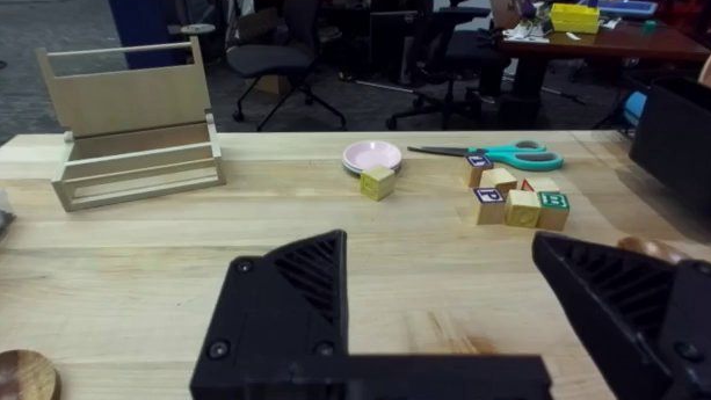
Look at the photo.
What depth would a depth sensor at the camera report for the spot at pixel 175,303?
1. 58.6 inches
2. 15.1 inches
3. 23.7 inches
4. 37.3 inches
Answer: 2.
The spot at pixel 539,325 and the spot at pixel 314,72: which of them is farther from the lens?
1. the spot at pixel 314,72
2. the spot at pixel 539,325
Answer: 1.
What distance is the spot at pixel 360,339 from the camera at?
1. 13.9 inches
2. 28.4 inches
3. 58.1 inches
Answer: 1.
